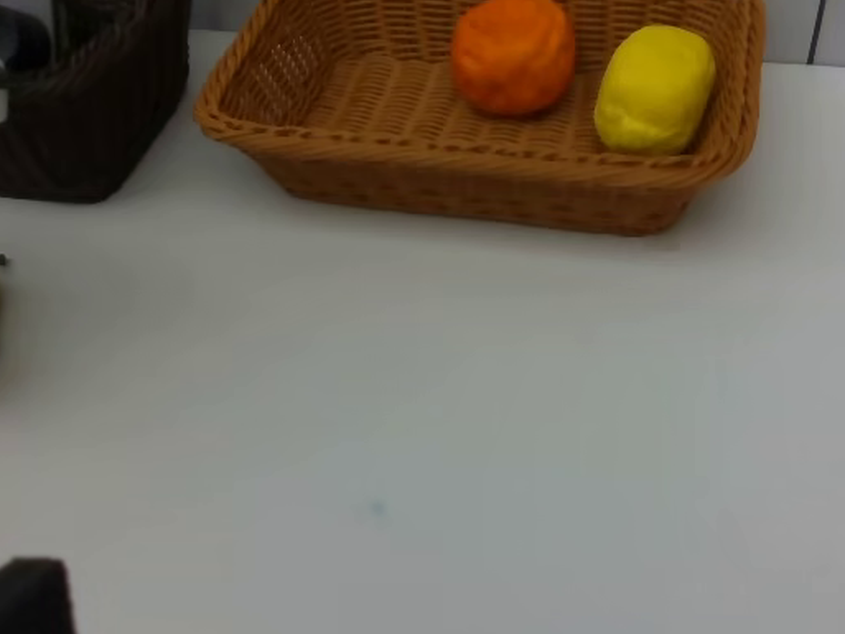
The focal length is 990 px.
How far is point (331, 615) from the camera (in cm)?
41.0
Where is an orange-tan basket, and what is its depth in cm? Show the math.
Pixel: (476, 190)
Edge pixels: (210, 76), (759, 108)
Apparent size = √((759 − 210)² + (108 − 76)²) = 550 px
Real size ≈ 29.8 cm
Depth = focal length × real size / apparent size = 990 × 29.8 / 550 = 53.6 cm
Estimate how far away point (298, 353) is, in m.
0.511
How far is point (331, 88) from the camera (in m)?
0.646
